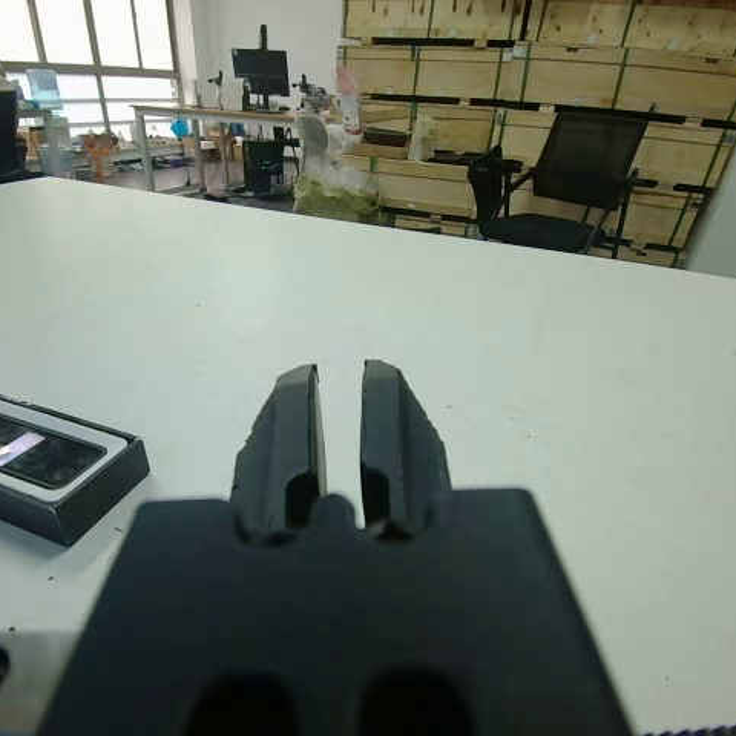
| object length the monitor at pixel (262, 68) | 0.37 meters |
| camera range to the monitor at pixel (262, 68) | 3.16 meters |
| Euclidean the box at pixel (62, 517)–the monitor at pixel (262, 68) | 3.81 meters |
